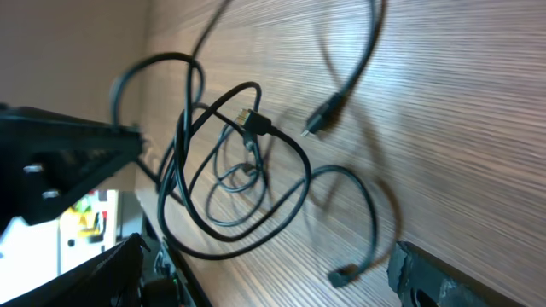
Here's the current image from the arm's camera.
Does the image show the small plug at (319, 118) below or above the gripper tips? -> Above
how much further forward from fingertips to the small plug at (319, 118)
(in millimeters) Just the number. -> 184
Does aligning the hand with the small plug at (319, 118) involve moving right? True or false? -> True
